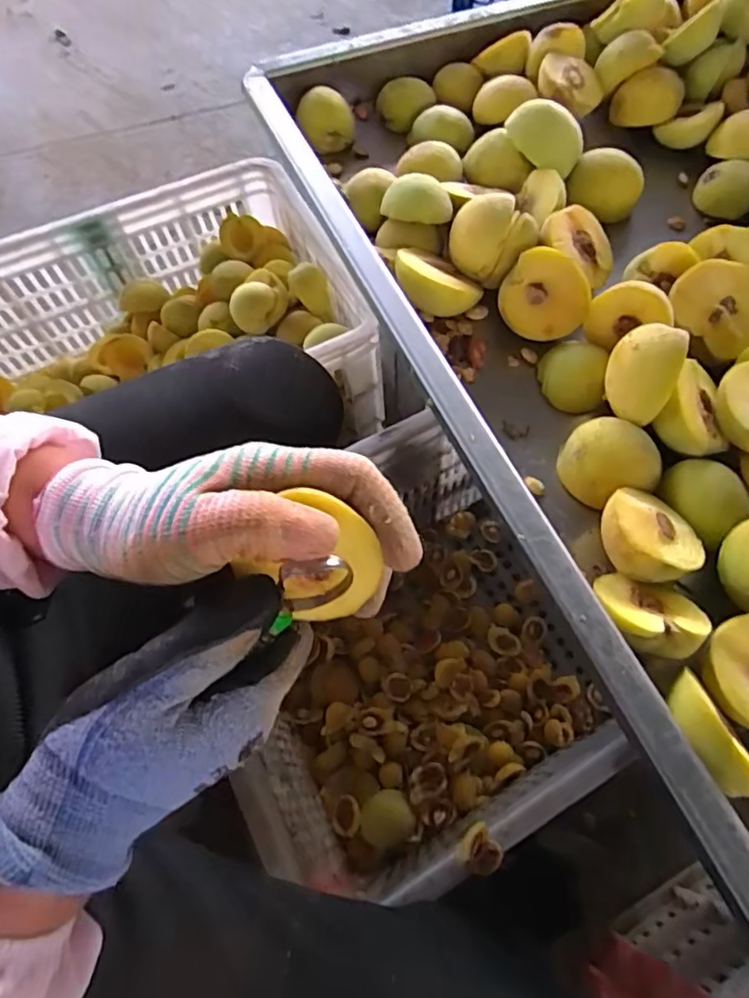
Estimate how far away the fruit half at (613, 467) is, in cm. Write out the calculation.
Edge pixels: (555, 463), (662, 463)
True span ≈ 7.2 cm
Span in the image = 662 - 555 = 107 px
Focal length ≈ 570 px
Distance = focal length * true span / span in the image = 570 * 7.2 / 107 = 38.4 cm
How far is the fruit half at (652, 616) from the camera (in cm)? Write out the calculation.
Edge pixels: (596, 596), (712, 625)
True span ≈ 6.8 cm
Span in the image = sqrt((712 - 596)^2 + (625 - 596)^2) = 120 px
Distance = focal length * true span / span in the image = 570 * 6.8 / 120 = 32.3 cm
